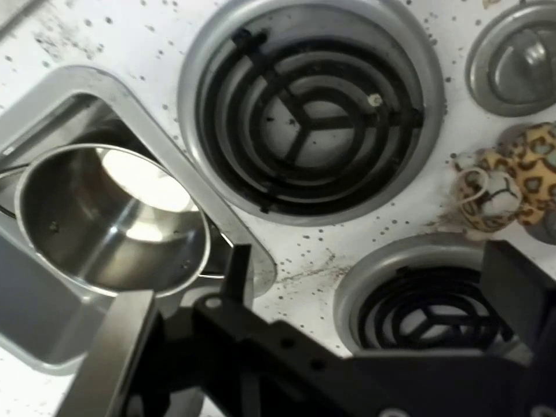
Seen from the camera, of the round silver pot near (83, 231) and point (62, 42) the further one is the round silver pot near (83, 231).
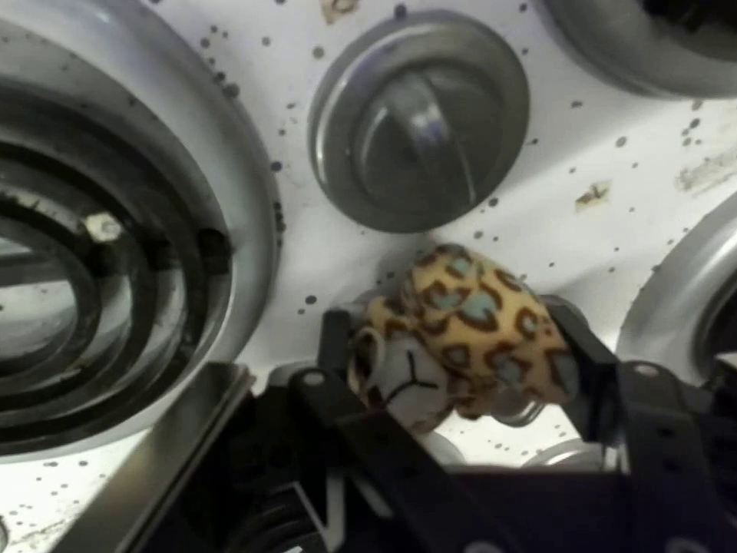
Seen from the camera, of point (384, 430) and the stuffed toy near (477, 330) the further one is the stuffed toy near (477, 330).
